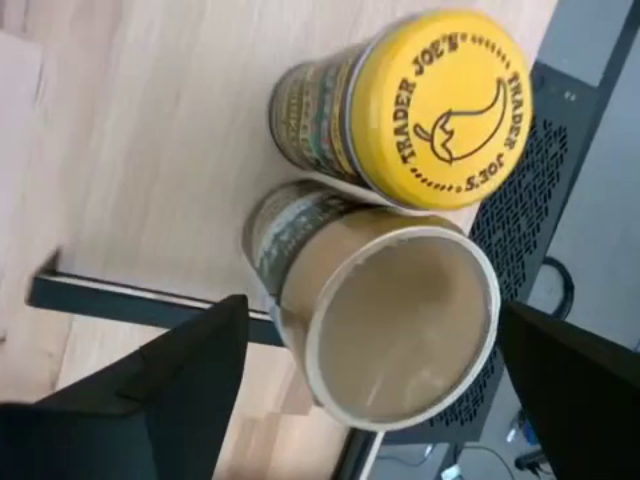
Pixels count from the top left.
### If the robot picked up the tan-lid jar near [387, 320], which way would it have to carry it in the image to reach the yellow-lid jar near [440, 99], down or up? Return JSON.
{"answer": "up"}

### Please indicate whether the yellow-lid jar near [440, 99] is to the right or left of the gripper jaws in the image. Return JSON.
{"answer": "right"}

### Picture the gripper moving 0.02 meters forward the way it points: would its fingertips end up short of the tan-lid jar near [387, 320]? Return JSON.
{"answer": false}

